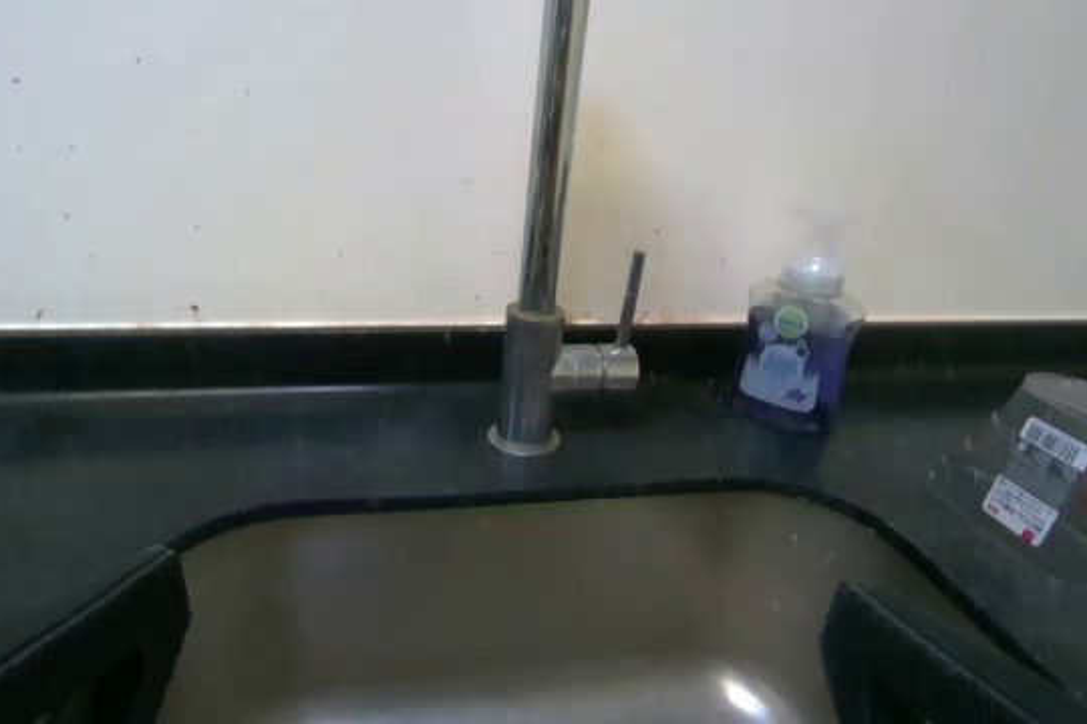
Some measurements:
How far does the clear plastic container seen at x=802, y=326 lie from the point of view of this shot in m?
~0.473 meters.
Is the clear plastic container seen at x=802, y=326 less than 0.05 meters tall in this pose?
No.
